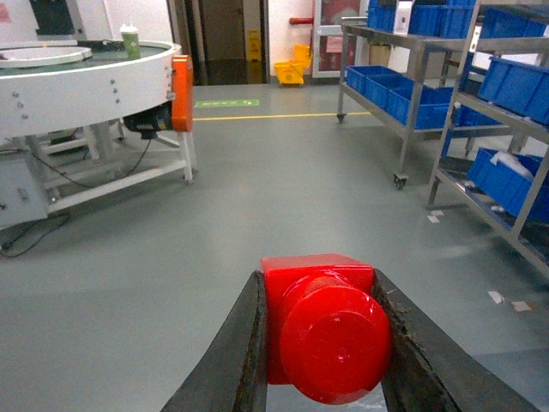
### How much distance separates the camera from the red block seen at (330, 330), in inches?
Approximately 2.8 inches.

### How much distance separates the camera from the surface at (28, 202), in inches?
Approximately 65.8 inches.

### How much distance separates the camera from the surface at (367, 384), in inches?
Approximately 2.9 inches.

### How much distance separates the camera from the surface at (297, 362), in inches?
Approximately 2.9 inches.

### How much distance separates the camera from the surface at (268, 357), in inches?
Approximately 2.6 inches.

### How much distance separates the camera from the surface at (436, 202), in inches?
Approximately 85.2 inches.

